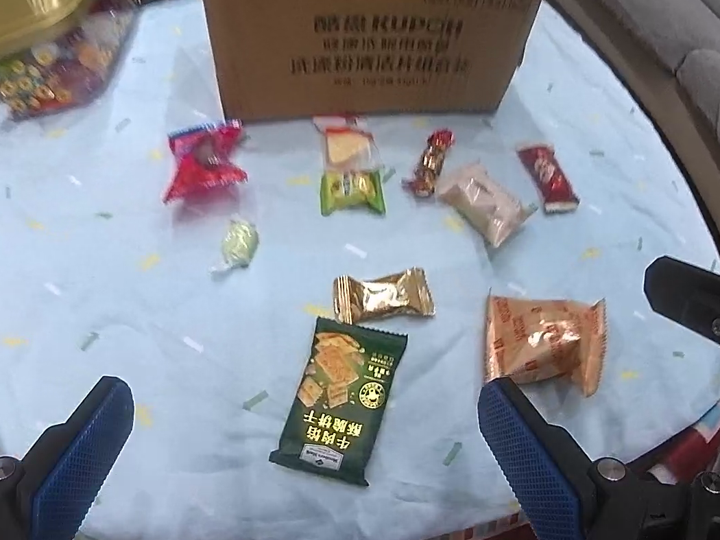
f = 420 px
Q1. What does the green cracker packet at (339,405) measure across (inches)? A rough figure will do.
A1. 2 inches.

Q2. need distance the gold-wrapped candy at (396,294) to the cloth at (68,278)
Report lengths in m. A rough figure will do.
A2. 0.22 metres.

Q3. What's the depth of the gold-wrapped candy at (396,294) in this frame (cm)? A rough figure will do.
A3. 25 centimetres.

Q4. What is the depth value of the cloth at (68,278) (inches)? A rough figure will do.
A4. 10 inches.

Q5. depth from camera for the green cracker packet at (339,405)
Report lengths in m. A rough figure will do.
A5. 0.21 metres.

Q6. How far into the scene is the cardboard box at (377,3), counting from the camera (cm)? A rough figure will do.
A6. 23 centimetres.

